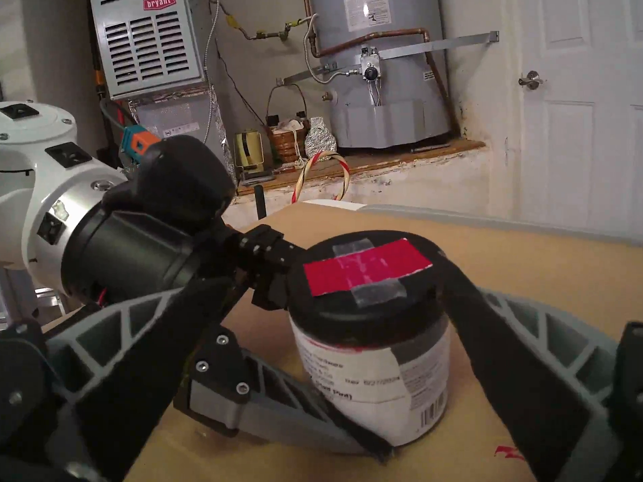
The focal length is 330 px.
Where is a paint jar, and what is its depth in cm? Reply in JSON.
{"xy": [369, 321], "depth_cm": 11.2}
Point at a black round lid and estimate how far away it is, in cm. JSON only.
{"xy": [333, 319], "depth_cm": 11.5}
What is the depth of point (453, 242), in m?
0.31
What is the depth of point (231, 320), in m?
0.25
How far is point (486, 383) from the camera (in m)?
0.08
